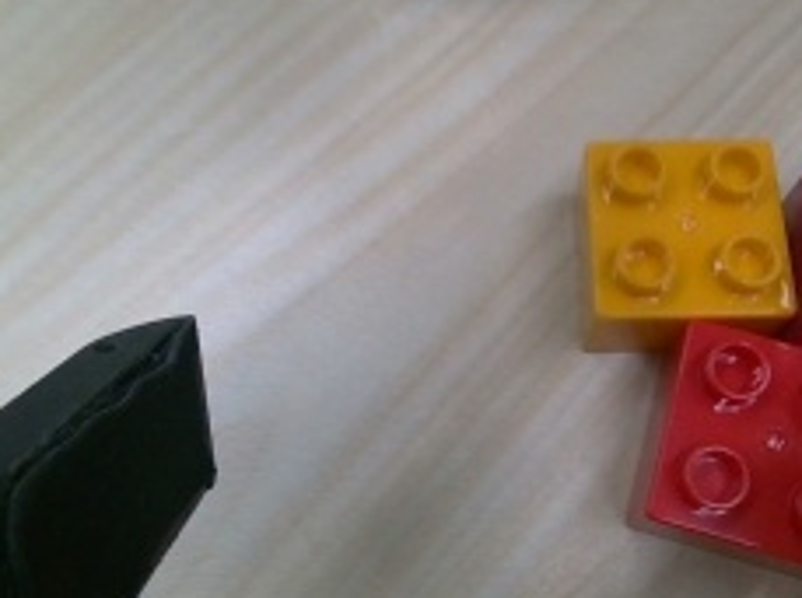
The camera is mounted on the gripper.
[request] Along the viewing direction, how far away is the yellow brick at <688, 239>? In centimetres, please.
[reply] 12.2
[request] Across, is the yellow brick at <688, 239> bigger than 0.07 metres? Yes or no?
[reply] no
